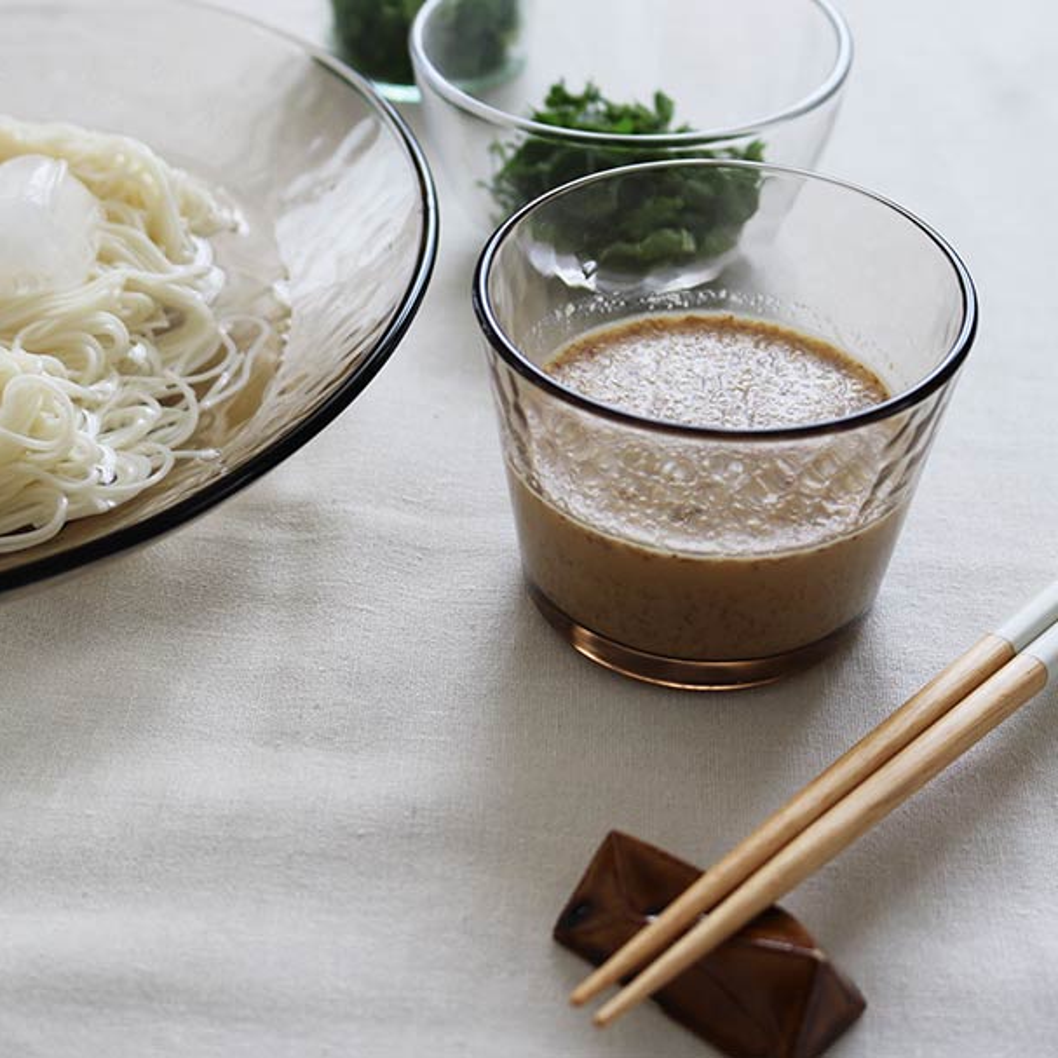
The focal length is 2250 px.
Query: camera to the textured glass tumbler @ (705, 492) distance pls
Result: I'd estimate 0.39 m.
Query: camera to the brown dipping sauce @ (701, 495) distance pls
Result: I'd estimate 0.39 m.
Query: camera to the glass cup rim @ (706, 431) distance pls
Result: I'd estimate 0.37 m.
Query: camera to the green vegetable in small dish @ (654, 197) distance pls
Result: I'd estimate 0.46 m.
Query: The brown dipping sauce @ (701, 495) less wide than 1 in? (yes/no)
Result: No.
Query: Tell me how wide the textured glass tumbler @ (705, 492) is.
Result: Maybe 0.10 m.
